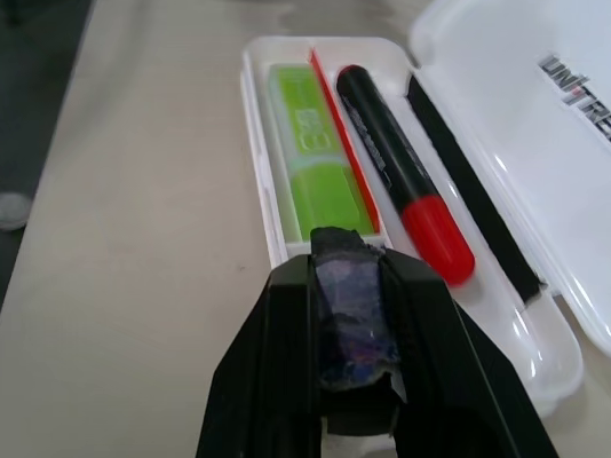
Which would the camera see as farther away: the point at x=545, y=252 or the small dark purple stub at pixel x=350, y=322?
The point at x=545, y=252.
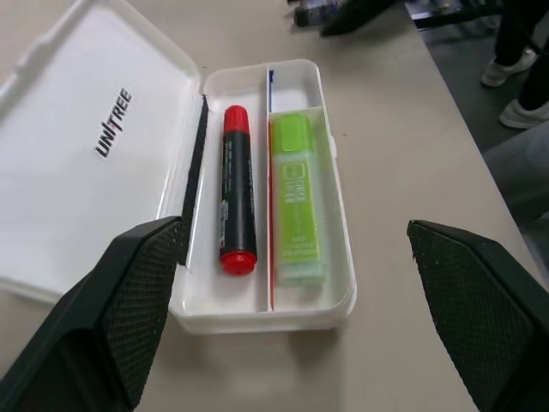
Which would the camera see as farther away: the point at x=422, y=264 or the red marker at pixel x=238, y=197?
The red marker at pixel x=238, y=197.
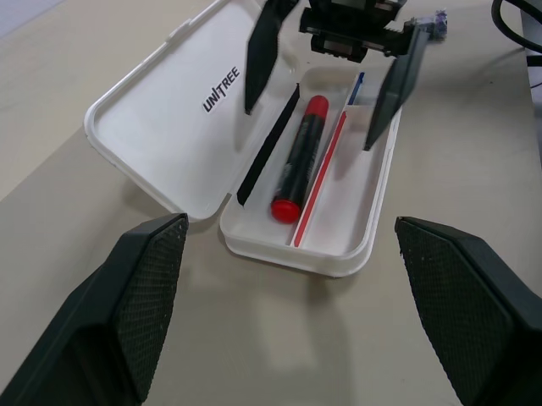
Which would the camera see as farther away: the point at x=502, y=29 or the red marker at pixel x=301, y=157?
The point at x=502, y=29.
